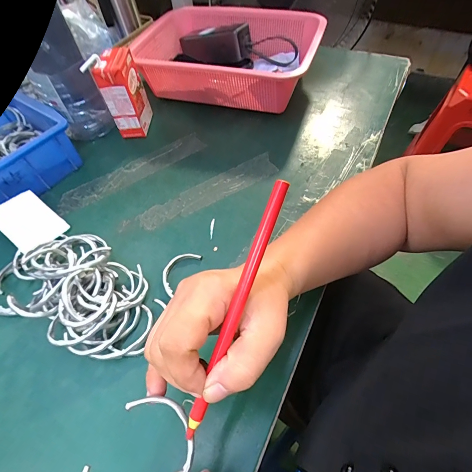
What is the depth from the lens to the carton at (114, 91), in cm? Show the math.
Edge pixels: (107, 49), (142, 137)
Real size across the view ~ 14.4 cm
Size in the image = sqrt((142 - 107)**2 + (137 - 49)**2) = 95 px
Focal length ~ 290 px
Distance from the camera = focal length * real size / size in the image = 290 * 14.4 / 95 = 44.0 cm
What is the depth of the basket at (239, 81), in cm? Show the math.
Edge pixels: (129, 45), (309, 67)
Real size across the view ~ 32.1 cm
Size in the image = sqrt((309 - 129)**2 + (67 - 45)**2) = 181 px
Distance from the camera = focal length * real size / size in the image = 290 * 32.1 / 181 = 51.4 cm
